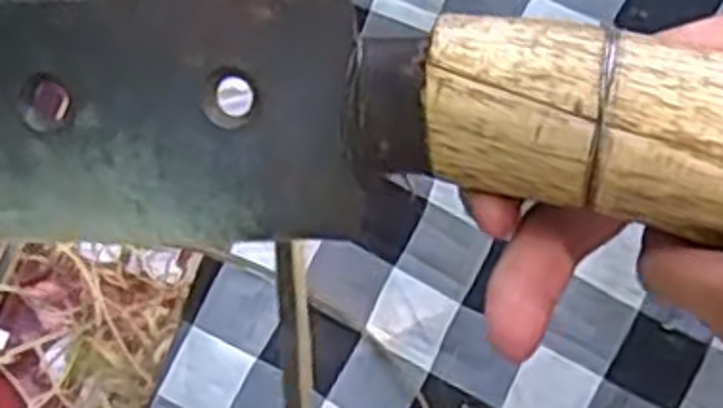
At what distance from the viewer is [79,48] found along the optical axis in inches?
11.21

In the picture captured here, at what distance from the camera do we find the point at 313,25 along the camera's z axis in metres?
0.269

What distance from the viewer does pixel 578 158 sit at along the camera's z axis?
0.813 ft

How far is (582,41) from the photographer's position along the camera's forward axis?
0.248 metres

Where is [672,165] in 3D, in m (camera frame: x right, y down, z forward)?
(0.069, -0.009, 0.242)

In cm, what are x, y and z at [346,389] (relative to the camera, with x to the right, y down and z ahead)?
(-0.6, 7.2, 42.5)

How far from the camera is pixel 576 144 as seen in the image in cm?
24.6

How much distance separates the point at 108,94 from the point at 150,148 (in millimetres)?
18

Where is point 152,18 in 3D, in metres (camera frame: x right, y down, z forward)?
(-0.054, -0.048, 0.279)

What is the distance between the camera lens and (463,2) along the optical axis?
0.413 metres

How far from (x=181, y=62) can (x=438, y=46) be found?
7.0 cm

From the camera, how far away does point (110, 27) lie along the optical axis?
0.282m

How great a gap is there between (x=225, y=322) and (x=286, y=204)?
0.150 meters

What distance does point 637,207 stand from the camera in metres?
0.250

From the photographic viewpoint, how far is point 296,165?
279mm

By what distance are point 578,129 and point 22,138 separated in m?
0.149
